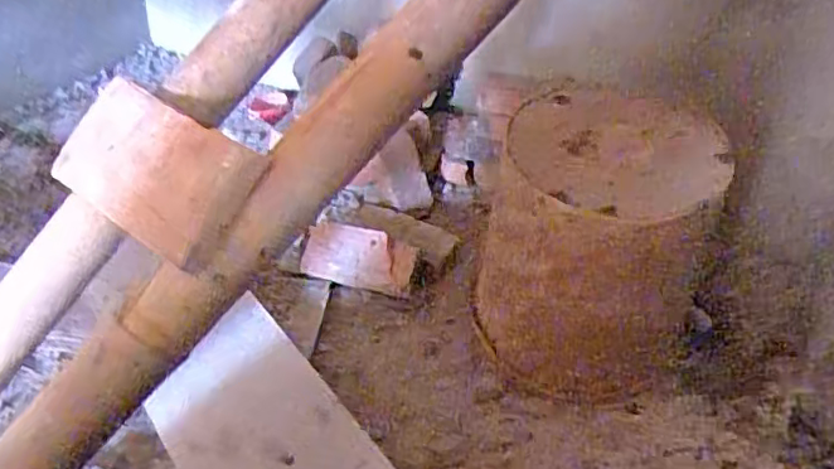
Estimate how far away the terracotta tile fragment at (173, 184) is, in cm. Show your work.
Endpoints: (80, 121), (233, 219)
Actual span ≈ 14.3 cm
Span in pixels = √((233 - 80)² + (219 - 121)²) = 182 px
Focal length ≈ 710 px
Distance = focal length · actual span / span in pixels = 710 · 14.3 / 182 = 55.8 cm
